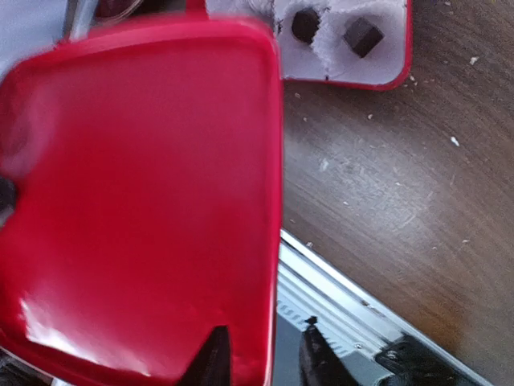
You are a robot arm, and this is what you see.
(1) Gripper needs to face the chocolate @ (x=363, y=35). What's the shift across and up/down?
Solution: 7.5 cm right and 12.5 cm up, roughly.
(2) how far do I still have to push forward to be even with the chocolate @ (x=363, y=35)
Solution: I'd say 14.3 cm.
